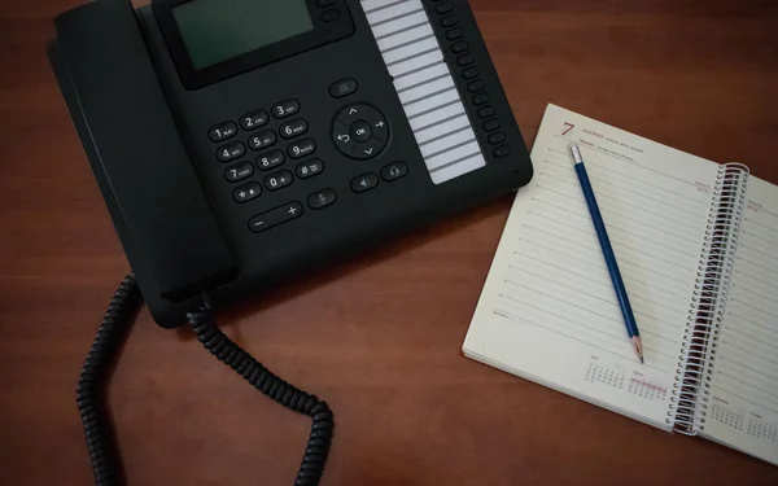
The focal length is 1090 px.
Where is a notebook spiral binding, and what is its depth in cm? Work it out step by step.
Position in the image: (708, 301)
Opposite edges: (682, 433), (737, 163)
Size in pixels = sqrt((737 - 682)^2 + (433 - 163)^2) = 276 px
Real size: about 20.2 cm
Distance from the camera = focal length * real size / size in pixels = 1090 * 20.2 / 276 = 79.8 cm
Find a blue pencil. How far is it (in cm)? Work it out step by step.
Position in the image: (607, 250)
Opposite edges: (573, 144), (643, 362)
Size in pixels = sqrt((643 - 573)^2 + (362 - 144)^2) = 229 px
Real size: about 16.8 cm
Distance from the camera = focal length * real size / size in pixels = 1090 * 16.8 / 229 = 80.0 cm
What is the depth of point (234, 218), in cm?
74.5
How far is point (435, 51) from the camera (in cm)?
79.6
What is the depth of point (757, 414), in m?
0.771
